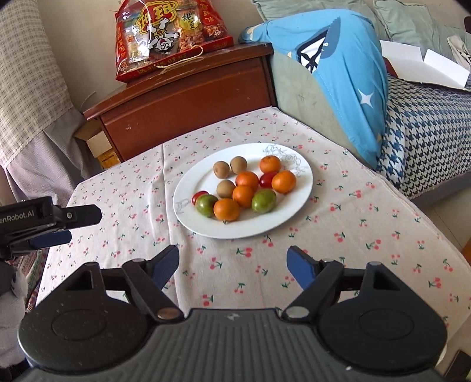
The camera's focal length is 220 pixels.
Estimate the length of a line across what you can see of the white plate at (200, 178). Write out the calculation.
Real size ≈ 19.7 cm
Opposite edges: (173, 204), (312, 177)
Size in the image = √((312 - 173)² + (204 - 177)²) = 142 px
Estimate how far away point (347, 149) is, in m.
0.300
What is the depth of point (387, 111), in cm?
27.0
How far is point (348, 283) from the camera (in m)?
0.078
